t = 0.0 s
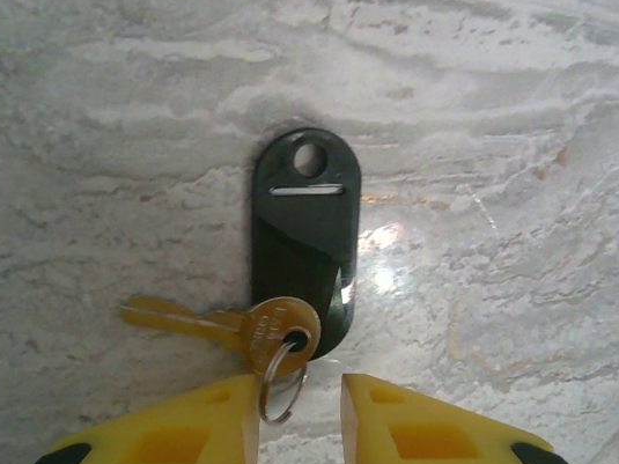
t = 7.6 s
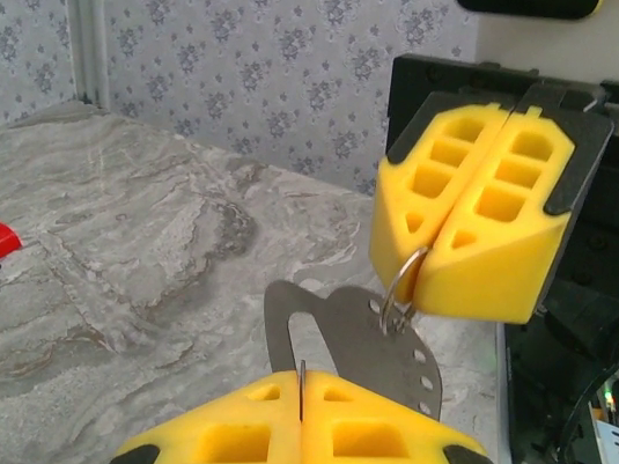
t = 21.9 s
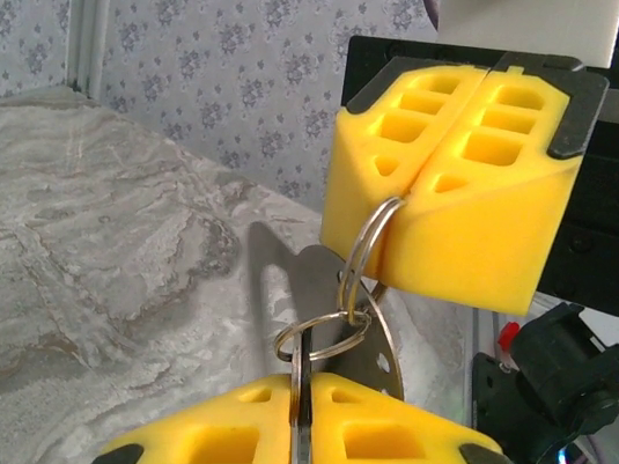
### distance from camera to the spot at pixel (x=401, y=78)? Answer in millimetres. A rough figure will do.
~117mm

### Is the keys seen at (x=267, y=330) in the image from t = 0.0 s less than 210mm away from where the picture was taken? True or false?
True

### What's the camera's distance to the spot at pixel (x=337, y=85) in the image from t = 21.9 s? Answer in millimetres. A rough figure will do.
~679mm

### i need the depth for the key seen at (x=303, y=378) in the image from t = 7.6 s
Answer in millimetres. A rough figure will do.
~86mm

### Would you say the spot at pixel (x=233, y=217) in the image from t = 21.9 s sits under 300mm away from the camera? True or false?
False

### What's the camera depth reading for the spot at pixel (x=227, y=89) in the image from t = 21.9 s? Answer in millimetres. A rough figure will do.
~734mm

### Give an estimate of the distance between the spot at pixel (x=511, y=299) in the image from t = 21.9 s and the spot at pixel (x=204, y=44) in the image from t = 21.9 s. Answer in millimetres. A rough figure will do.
~725mm

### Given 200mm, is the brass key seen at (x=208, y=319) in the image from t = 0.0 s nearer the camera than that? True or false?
True

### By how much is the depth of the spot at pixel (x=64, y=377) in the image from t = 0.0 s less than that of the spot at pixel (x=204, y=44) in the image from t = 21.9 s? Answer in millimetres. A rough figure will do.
632mm

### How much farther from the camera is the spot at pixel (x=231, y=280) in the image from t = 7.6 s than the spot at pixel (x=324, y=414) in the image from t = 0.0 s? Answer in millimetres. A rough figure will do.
367mm

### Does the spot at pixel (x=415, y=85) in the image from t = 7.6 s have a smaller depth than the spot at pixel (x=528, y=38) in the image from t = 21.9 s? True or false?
False

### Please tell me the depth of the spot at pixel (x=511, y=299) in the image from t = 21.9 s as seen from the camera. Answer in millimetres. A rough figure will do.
~91mm

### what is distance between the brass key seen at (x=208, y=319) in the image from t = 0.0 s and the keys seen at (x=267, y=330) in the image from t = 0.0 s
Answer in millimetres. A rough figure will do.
~12mm

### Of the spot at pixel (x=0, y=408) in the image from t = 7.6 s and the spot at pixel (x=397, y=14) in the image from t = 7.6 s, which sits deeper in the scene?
The spot at pixel (x=397, y=14) in the image from t = 7.6 s

